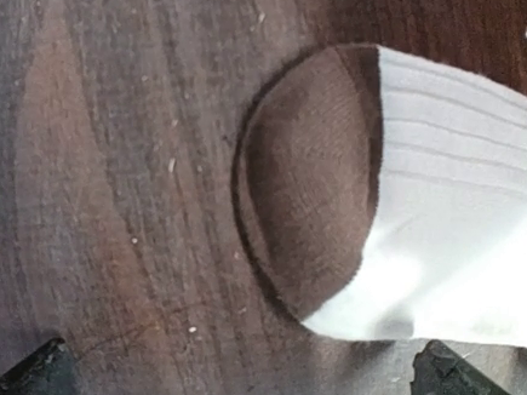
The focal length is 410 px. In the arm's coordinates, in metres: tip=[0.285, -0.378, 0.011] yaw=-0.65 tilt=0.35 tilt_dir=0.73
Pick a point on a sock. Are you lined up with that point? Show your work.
Sock: pixel (417, 201)
Where the gripper would land: (243, 357)
Error right in the picture ~ 0.046 m
Error up in the picture ~ 0.041 m
Picture right, in the arm's axes = (cos(yaw), sin(yaw)) = (cos(-0.65), sin(-0.65)) = (0.796, -0.605)
Picture up, in the arm's axes = (-sin(yaw), cos(yaw)) = (0.605, 0.796)
Move = error right * picture right + error up * picture up = 0.046 * (0.796, -0.605) + 0.041 * (0.605, 0.796) = (0.061, 0.005) m
Target = tip + move = (0.285, -0.378) + (0.061, 0.005) = (0.346, -0.373) m
Length of the move = sqrt(0.061**2 + 0.005**2) = 0.061 m
Lined up (within 0.02 m)? 0.061 >= 0.02, so no
